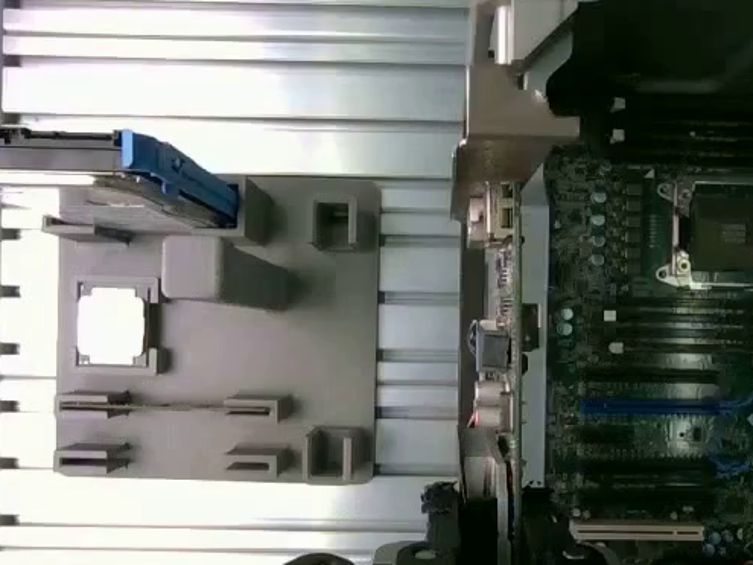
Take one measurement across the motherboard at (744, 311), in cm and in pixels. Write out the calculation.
Physical span ≈ 26.0 cm
Endpoints: (744, 167), (746, 557)
Apparent span = √((746 − 744)² + (557 − 167)²) = 390 px
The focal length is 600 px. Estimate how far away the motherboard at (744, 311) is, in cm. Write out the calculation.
Distance = focal length × physical span ÷ apparent span = 600 × 26.0 ÷ 390 = 40.0 cm
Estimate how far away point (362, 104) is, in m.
0.408
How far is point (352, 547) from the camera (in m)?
0.409
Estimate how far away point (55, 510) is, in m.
0.414
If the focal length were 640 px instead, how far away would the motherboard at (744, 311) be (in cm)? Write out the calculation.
Distance = focal length × physical span ÷ apparent span = 640 × 26.0 ÷ 390 = 42.7 cm
